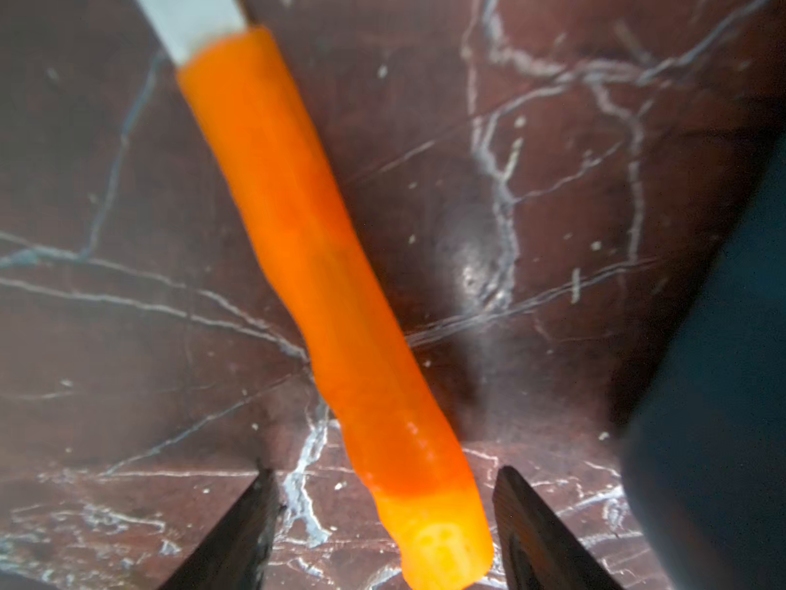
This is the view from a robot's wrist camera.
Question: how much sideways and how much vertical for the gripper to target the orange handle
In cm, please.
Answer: 0.4 centimetres to the right; 2.3 centimetres up.

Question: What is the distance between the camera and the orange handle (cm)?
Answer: 7.6 centimetres.

